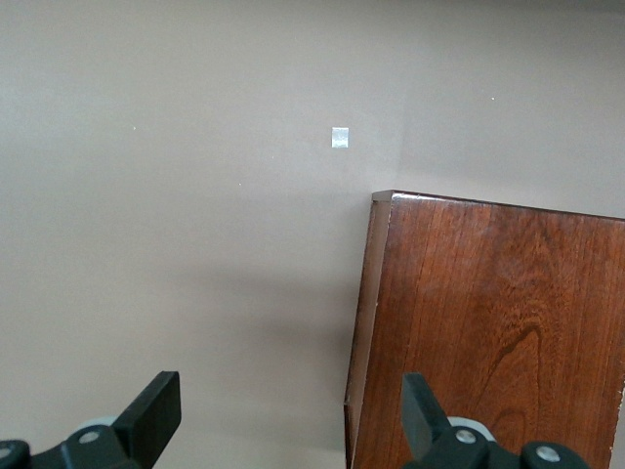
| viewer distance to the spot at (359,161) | 0.57 metres |
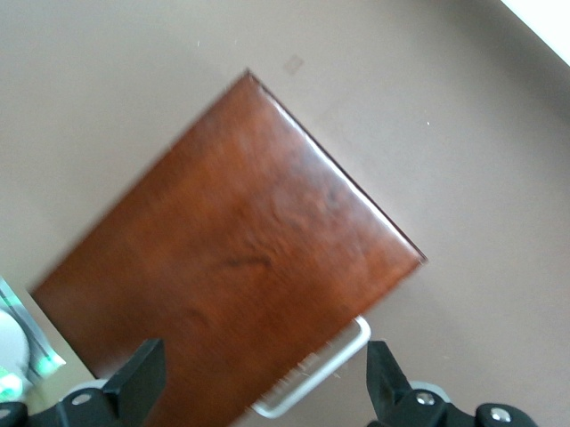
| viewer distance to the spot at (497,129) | 0.50 metres |
